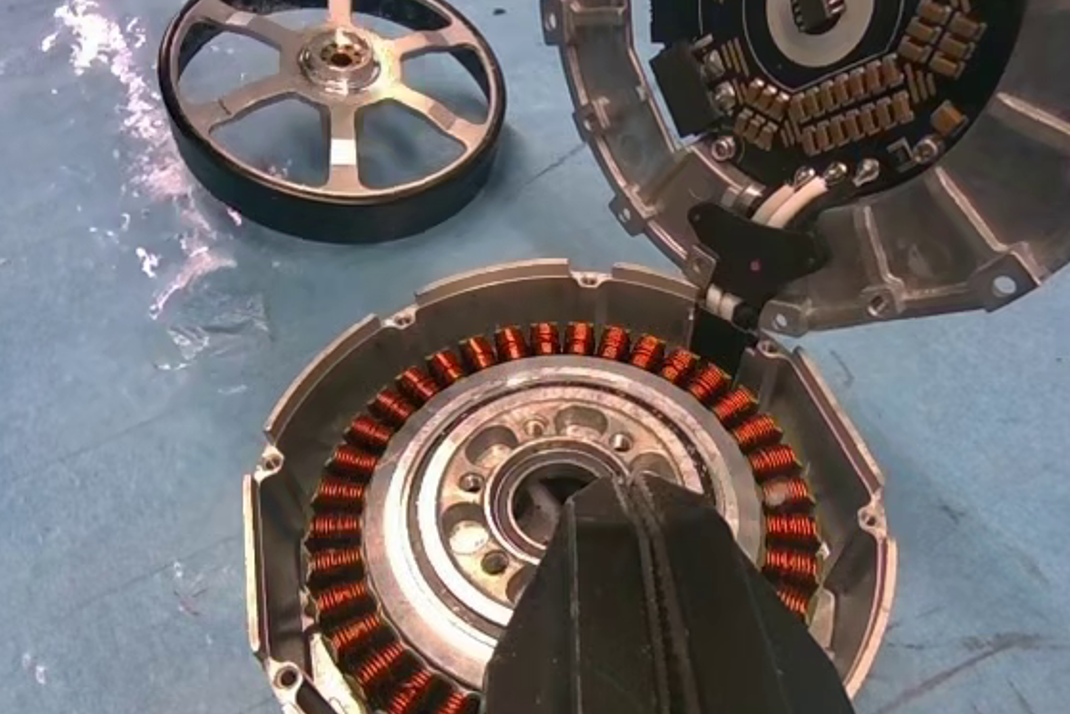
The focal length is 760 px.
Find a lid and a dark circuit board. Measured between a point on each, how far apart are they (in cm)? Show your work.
Lid: at (936, 123), depth ≈ 9.9 cm
Dark circuit board: at (829, 60), depth ≈ 10.6 cm
Difference in the image plane ≈ 1.6 cm
Depth difference = 10.6 - 9.9 = 0.7 cm
Total distance = sqrt(difference in the image plane^2 + depth difference^2) = sqrt(1.6^2 + 0.7^2) = 1.7 cm
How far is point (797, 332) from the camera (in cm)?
12.4
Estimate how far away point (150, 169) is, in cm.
21.2
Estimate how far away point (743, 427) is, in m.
0.13
